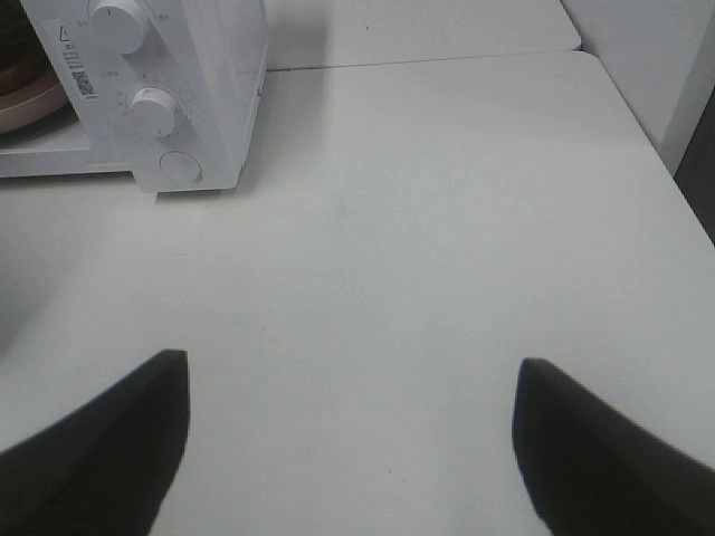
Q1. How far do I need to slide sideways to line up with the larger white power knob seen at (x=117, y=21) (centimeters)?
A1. 16.2cm left, approximately.

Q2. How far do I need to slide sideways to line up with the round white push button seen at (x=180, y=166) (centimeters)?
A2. 15.3cm left, approximately.

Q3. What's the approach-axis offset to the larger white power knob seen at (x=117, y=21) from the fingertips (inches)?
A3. Approx. 13.0in.

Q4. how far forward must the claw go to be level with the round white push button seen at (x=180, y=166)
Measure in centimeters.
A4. The round white push button seen at (x=180, y=166): 40.3cm.

